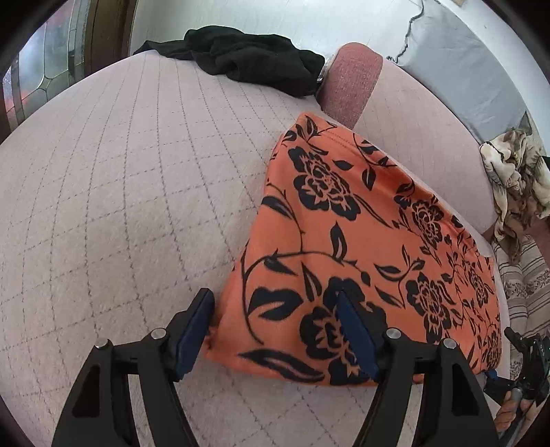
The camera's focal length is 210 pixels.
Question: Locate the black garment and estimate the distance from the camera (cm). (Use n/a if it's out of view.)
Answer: 248,65, 27.6 centimetres

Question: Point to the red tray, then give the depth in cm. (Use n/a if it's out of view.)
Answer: n/a

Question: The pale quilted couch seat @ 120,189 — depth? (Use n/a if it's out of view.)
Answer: The range from the camera to the pale quilted couch seat @ 120,189 is 13.3 centimetres.

